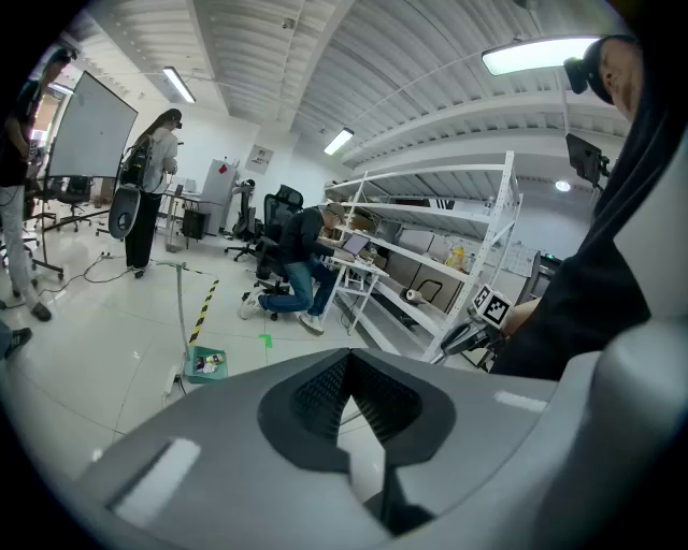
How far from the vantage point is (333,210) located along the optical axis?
1481mm

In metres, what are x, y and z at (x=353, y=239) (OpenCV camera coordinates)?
(0.080, -0.393, 1.862)

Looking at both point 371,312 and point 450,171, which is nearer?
point 450,171

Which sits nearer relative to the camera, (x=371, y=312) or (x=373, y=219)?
(x=371, y=312)

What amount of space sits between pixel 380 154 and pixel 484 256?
3459 millimetres

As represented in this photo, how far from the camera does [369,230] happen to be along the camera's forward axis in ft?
8.838

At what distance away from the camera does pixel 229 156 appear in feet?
8.718

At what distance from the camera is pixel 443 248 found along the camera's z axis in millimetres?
2760

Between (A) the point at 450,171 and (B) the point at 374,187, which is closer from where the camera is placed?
(A) the point at 450,171

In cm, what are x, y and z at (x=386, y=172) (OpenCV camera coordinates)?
(84.4, -211.5, 304.5)

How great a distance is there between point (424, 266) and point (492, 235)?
2309 mm

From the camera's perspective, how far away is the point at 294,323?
1.491m

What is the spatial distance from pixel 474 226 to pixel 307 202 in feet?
12.209

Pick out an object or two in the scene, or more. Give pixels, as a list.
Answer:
- dustpan (204, 365)

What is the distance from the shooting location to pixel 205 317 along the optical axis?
3.420ft

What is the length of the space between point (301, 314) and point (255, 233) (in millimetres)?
1615

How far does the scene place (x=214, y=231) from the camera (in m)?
2.802

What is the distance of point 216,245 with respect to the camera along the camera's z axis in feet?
8.142
